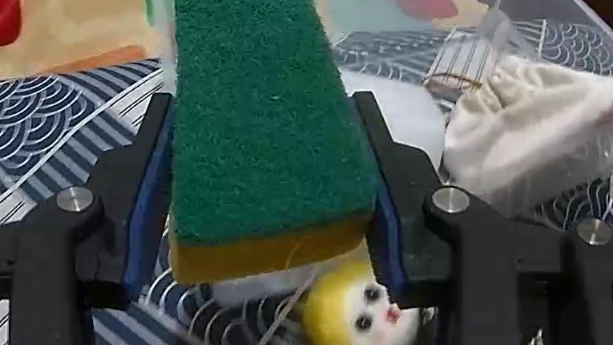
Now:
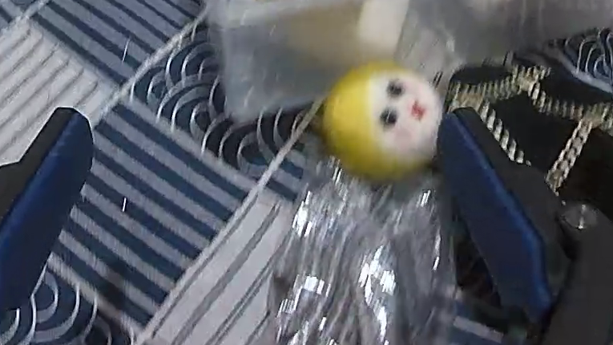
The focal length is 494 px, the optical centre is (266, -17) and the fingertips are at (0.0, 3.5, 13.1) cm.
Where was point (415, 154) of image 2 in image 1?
out of view
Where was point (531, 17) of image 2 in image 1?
[518, 195]
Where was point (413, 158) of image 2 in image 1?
out of view
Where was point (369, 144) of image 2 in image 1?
[344, 344]
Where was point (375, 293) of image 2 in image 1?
out of view
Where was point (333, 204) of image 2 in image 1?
out of view
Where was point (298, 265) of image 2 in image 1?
out of view
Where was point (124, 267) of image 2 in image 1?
out of view
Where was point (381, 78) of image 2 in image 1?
[358, 286]
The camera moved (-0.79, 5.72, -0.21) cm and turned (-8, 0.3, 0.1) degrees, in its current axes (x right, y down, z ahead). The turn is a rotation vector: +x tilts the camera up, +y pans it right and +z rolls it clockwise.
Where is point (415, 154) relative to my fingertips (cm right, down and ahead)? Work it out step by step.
In image 1: out of view, so can't triangulate
Depth ≈ 16.6 cm
Right of the camera ≈ 5.4 cm
Down from the camera ≈ 6.2 cm
Offset = (right, down, depth) − fingertips = (5.4, 6.2, 16.6) − (0.0, 3.5, 13.1) = (5.4, 2.7, 3.5) cm
Is that point where the fingertips would close? no
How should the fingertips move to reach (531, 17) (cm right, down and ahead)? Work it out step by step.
In image 1: (518, 195)
Lens distortion: too large to triangulate
Depth ≈ 21.8 cm
Right of the camera ≈ 13.1 cm
Down from the camera ≈ 1.7 cm
Offset = (right, down, depth) − fingertips = (13.1, 1.7, 21.8) − (0.0, 3.5, 13.1) = (13.1, -1.8, 8.7) cm
Is that point where the fingertips would close? no
